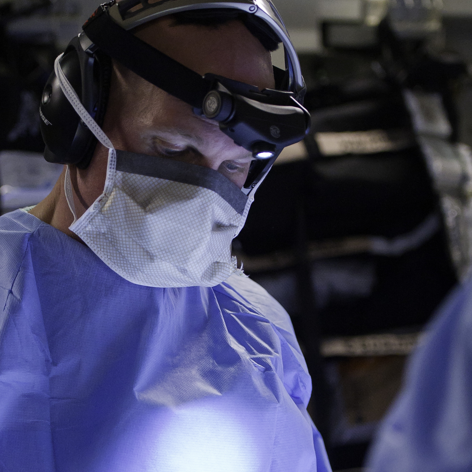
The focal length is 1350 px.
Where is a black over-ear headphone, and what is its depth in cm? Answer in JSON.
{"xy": [63, 113], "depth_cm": 110.9}
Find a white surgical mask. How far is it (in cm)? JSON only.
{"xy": [160, 216], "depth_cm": 109.6}
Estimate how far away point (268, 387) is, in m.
1.179
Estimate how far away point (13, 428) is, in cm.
105.1
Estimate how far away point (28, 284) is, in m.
1.102
